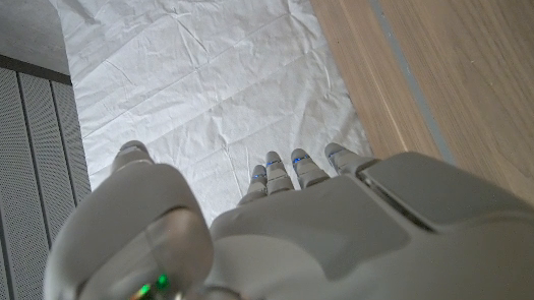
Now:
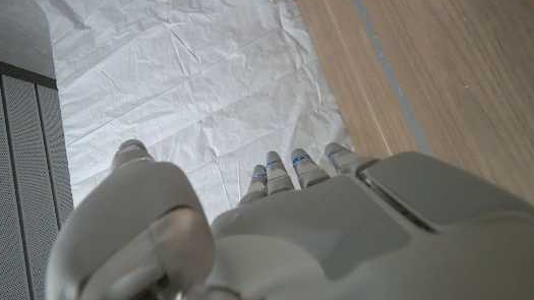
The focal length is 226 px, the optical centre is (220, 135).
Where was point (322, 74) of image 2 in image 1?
[331, 59]
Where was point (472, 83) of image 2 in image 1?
[478, 58]
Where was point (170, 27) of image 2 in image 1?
[177, 18]
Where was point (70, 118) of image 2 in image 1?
[85, 111]
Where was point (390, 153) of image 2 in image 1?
[398, 136]
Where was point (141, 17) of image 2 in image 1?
[149, 9]
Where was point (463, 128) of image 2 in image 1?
[469, 104]
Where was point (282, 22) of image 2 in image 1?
[289, 7]
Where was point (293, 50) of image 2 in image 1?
[301, 35]
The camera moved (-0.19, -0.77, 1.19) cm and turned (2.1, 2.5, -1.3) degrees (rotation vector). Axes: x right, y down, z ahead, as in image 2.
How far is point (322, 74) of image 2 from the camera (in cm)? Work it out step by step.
Match in image 1: (331, 59)
Lens distortion: small, but non-square pixels can throw off triangulation
Estimated depth ≈ 56.8 cm
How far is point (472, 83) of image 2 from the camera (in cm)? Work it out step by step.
Match in image 1: (478, 58)
Lens distortion: small, but non-square pixels can throw off triangulation
Estimated depth ≈ 18.6 cm
